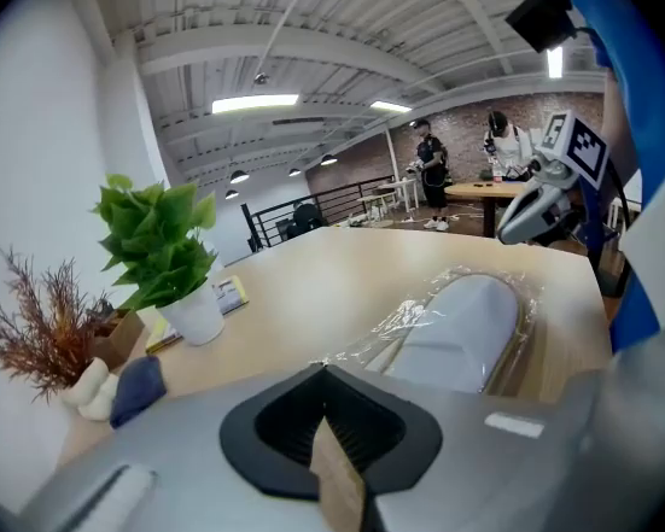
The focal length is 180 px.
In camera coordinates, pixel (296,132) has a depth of 154.2 inches.
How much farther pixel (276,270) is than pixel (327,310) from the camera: 9.0 inches.
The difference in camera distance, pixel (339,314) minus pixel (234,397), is 4.3 inches.
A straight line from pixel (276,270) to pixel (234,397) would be 15.1 inches long.
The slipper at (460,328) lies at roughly 7.2 inches from the camera.
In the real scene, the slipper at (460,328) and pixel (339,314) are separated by 6.5 inches, point to point.
